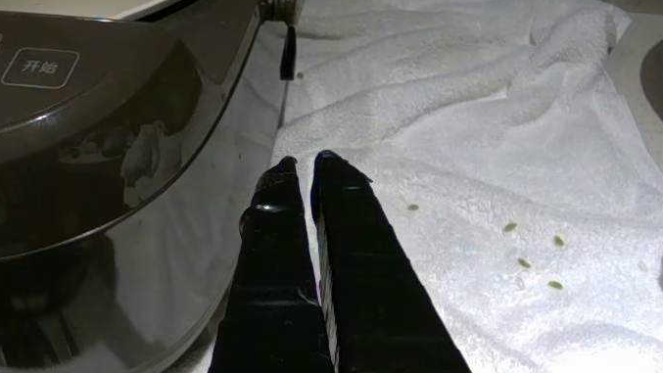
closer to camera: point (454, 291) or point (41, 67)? point (41, 67)
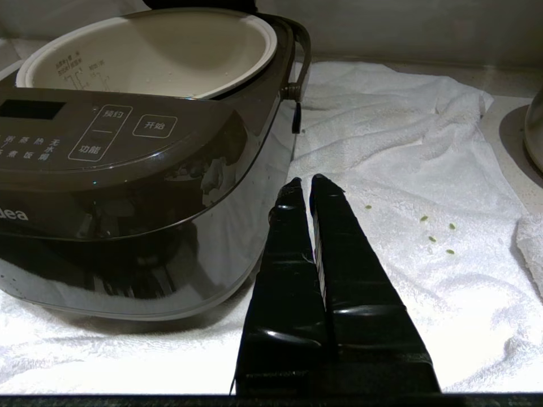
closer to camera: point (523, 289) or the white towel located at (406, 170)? point (523, 289)
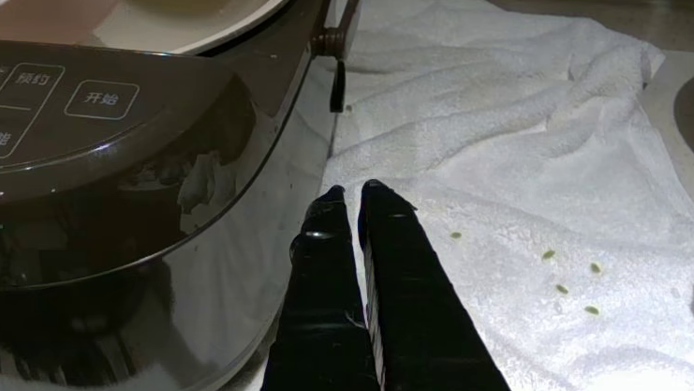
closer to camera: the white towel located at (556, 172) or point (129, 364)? point (129, 364)
